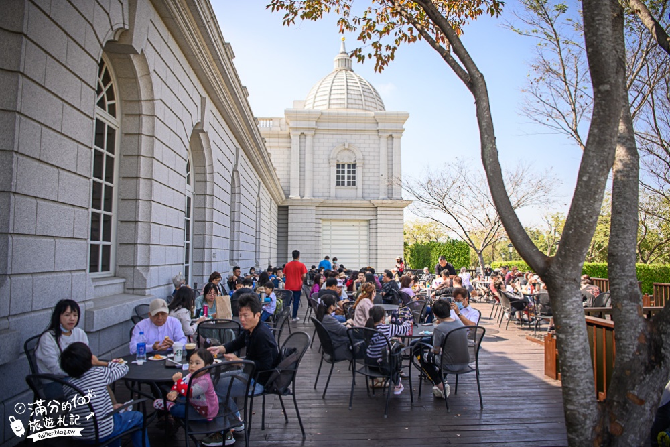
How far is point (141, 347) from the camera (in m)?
4.473
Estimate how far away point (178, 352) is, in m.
4.438
